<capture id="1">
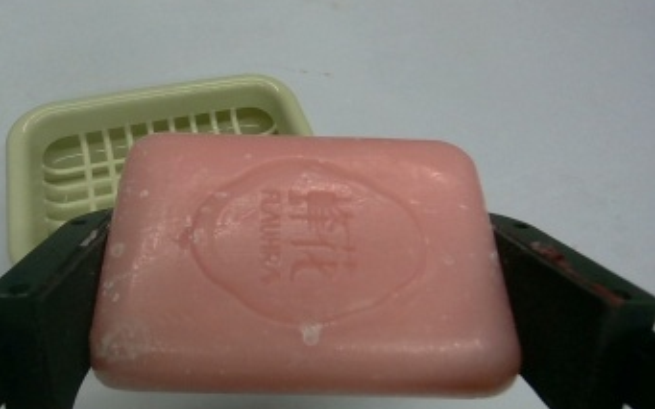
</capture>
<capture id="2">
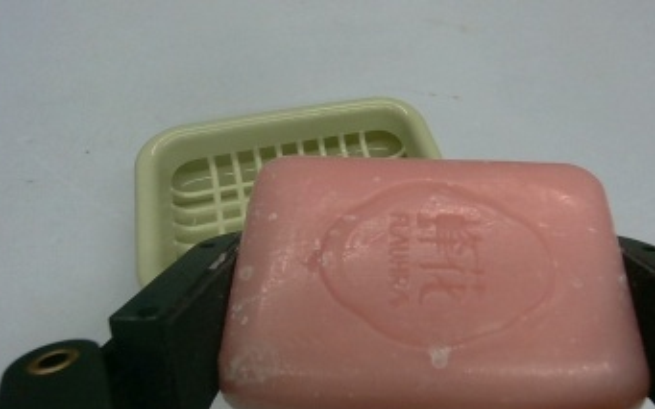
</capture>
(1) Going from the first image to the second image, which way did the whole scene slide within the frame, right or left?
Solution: Right
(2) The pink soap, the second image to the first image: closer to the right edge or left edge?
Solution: Left edge
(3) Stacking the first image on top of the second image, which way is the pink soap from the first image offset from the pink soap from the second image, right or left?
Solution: Left
